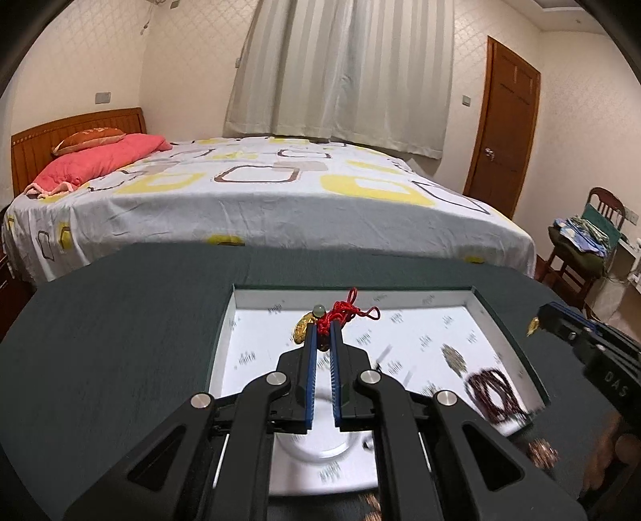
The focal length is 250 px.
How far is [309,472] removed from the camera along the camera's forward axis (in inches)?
5.45

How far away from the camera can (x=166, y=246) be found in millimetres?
421

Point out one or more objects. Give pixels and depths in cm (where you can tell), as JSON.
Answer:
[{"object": "round dark table", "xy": [120, 329], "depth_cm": 22.3}, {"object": "chair", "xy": [579, 261]}, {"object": "beaded brooch", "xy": [453, 357], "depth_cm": 24.5}, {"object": "dark red bead bracelet", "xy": [495, 391]}, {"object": "bed", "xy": [261, 192], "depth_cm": 45.8}, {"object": "door", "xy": [509, 136], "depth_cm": 157.5}]

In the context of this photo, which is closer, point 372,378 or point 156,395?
point 372,378

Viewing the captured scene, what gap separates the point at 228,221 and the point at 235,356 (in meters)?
0.31

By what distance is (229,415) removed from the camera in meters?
0.06

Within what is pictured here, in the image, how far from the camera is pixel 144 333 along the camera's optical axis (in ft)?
0.75

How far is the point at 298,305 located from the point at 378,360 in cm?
11.2

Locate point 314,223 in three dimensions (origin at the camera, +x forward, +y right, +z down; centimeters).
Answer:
(47.0, -1.8, -8.7)

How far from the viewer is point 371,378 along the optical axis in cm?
7.3

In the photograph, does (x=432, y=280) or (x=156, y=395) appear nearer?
(x=156, y=395)

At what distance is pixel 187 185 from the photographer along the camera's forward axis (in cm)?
49.1

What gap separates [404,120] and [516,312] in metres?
1.69

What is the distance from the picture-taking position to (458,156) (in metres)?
1.74

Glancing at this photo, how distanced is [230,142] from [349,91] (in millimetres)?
906

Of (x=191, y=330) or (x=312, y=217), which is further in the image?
(x=312, y=217)

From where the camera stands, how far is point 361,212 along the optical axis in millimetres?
472

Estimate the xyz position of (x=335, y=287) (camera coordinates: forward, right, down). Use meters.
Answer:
(0.283, 0.013, 0.021)
